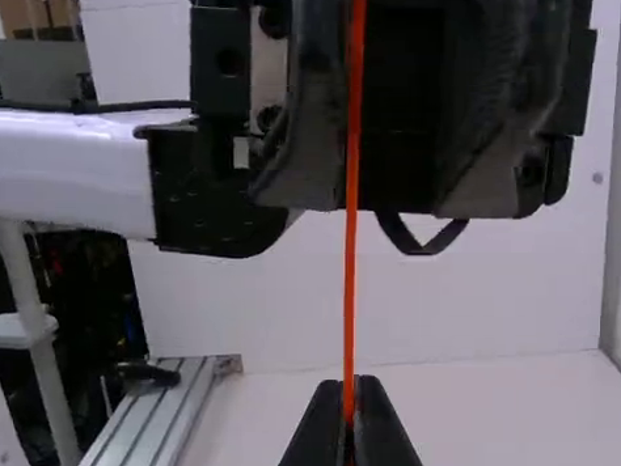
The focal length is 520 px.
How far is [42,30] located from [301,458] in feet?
9.398

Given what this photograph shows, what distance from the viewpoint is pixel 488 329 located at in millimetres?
852

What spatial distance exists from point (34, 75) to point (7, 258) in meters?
0.715

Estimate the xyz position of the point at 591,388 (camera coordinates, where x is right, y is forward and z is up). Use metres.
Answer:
(0.433, 0.764, -0.240)

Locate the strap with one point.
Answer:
(350, 265)

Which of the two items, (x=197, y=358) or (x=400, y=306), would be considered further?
(x=197, y=358)

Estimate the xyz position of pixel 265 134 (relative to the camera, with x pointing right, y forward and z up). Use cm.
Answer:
(-1.2, 13.6, 2.6)

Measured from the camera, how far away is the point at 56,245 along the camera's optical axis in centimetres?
181.9

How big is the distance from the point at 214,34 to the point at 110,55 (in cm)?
70.9

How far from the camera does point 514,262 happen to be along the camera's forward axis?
0.814m

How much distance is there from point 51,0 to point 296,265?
221.1 centimetres

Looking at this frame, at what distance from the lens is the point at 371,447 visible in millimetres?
69

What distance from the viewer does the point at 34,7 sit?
2.442 metres

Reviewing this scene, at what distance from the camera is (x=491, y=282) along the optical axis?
0.827 m

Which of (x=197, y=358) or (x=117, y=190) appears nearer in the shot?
(x=117, y=190)

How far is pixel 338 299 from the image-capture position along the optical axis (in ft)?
2.794

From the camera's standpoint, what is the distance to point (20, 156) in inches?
9.93
